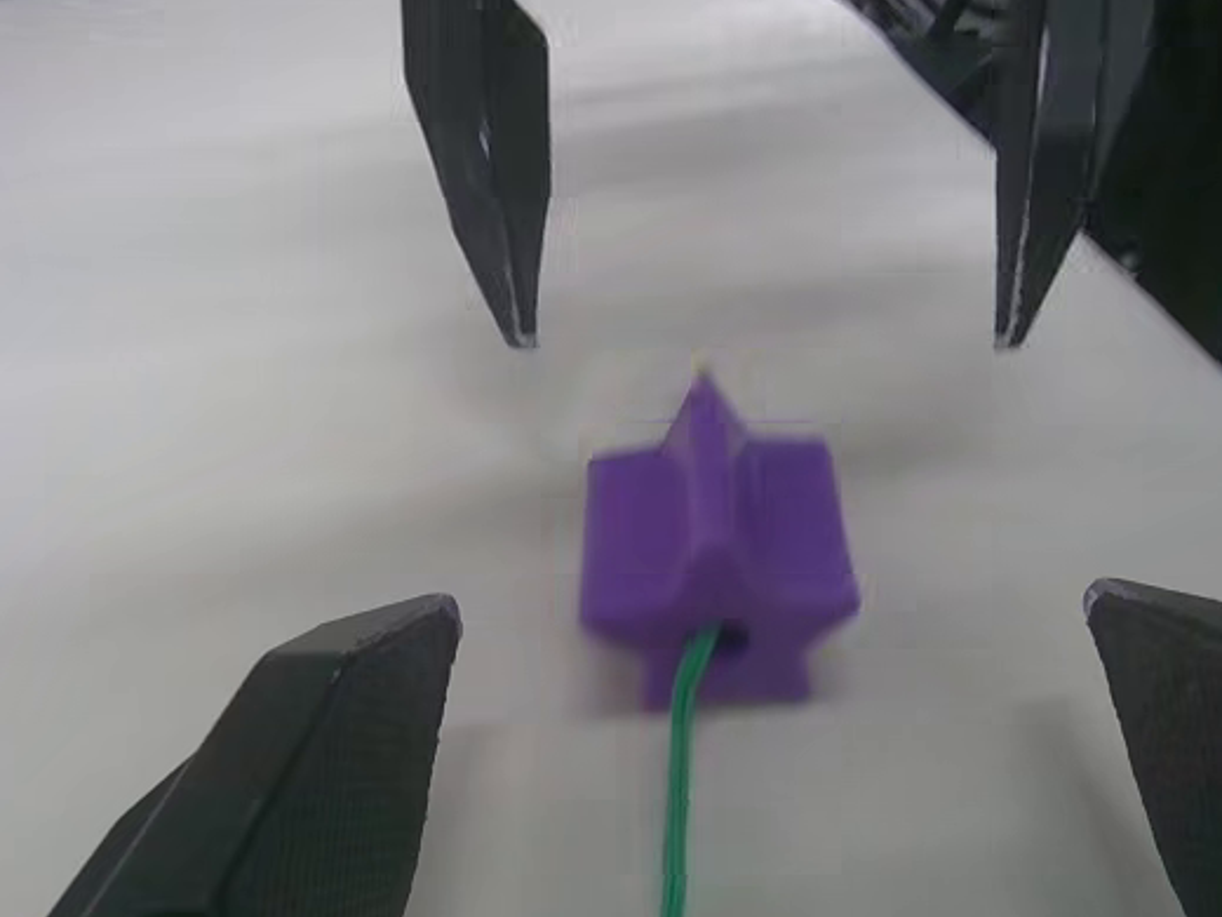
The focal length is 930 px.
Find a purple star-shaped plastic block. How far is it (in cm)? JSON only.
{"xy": [715, 525], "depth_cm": 11.2}
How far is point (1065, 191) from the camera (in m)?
0.12
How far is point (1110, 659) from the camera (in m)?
0.10
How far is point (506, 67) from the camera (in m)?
0.13
